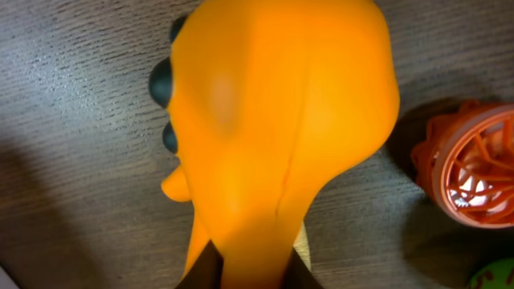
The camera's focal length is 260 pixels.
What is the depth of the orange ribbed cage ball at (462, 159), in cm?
10.8
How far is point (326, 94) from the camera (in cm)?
6.2
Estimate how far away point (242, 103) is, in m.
0.061
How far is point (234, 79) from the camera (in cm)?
6.0
